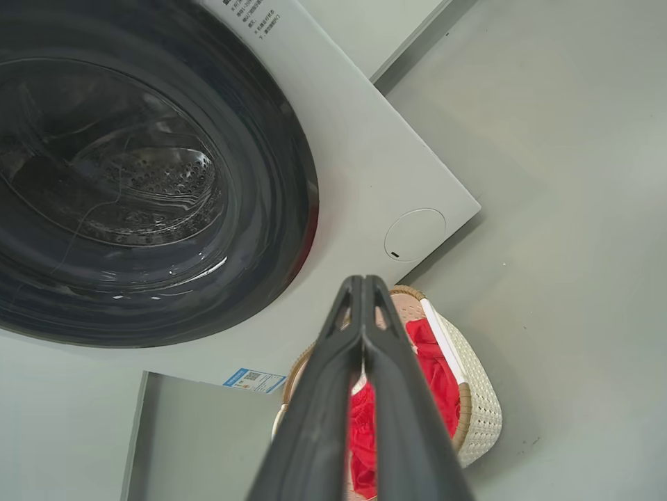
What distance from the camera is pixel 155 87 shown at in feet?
1.29

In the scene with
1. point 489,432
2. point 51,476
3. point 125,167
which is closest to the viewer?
point 489,432

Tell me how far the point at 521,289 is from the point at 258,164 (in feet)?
1.32

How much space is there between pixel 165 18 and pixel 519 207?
52.6cm

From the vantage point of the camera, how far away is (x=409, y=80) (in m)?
1.07

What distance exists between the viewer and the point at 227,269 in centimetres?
51.9

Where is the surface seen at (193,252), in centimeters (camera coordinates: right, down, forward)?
(-20.1, 0.5, 53.4)

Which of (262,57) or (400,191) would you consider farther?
(400,191)

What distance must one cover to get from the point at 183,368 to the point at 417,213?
502 millimetres

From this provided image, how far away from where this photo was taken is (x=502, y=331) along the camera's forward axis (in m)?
0.47

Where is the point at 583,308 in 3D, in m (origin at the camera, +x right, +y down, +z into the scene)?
(0.323, 0.074, 0.402)

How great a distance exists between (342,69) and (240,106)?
0.12m

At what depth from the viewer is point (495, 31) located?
2.789ft

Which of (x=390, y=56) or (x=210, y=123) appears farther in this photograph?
(x=390, y=56)

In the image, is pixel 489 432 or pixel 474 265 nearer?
pixel 489 432

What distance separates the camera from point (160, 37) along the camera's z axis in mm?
350

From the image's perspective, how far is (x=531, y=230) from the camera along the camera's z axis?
0.51m

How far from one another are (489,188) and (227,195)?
454 mm

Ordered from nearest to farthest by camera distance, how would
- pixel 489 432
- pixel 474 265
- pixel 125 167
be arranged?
1. pixel 489 432
2. pixel 125 167
3. pixel 474 265

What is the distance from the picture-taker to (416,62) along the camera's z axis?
1081mm

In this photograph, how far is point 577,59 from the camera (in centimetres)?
60.7

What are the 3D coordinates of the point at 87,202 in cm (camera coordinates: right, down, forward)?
(-32.0, -6.1, 49.4)

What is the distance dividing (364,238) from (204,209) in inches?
9.13
